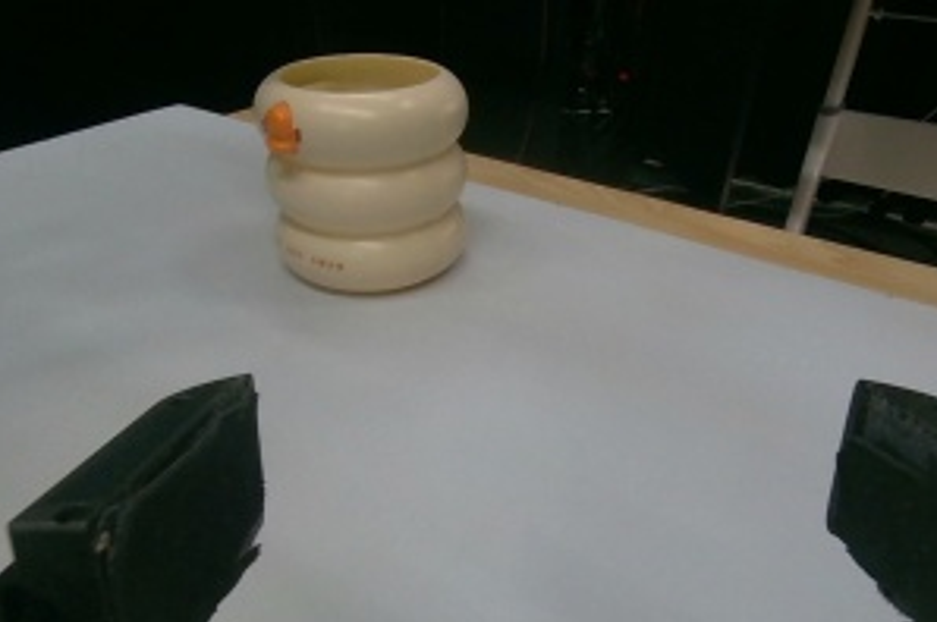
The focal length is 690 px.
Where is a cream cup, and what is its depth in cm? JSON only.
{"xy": [363, 174], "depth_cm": 31.3}
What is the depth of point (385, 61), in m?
0.352
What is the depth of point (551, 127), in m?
1.639
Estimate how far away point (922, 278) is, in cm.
41.8
